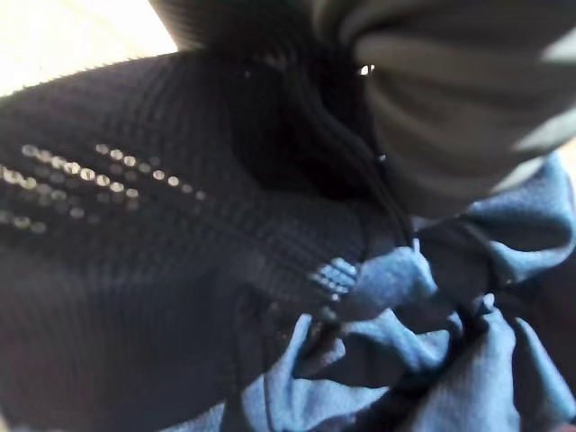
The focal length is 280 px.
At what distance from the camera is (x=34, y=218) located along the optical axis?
5.5 cm

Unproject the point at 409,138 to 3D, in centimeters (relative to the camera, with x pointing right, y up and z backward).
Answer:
(2.6, 2.2, -6.5)

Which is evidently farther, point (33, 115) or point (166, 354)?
point (166, 354)

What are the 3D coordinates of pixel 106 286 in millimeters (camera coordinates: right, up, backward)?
(-41, -12, -62)

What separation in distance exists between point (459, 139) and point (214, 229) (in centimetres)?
5.9

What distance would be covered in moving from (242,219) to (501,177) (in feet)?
0.213

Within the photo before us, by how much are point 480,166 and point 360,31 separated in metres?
0.040

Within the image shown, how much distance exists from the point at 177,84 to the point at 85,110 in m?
0.018

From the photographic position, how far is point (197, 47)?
0.215 ft

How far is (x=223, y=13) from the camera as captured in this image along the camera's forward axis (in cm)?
6.7

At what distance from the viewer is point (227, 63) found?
0.067m

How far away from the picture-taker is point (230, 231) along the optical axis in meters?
0.072

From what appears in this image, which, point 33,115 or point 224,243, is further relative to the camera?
point 224,243

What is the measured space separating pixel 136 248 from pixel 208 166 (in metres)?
0.025

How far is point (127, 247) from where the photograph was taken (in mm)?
63

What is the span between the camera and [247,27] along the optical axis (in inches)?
2.70

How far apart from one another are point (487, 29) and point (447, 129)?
20 millimetres

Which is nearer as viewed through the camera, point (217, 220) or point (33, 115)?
point (33, 115)

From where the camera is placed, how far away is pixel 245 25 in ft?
0.224

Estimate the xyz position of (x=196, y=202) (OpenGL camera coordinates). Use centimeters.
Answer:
(-2.3, 0.7, -6.7)

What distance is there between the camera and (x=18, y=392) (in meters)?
0.060
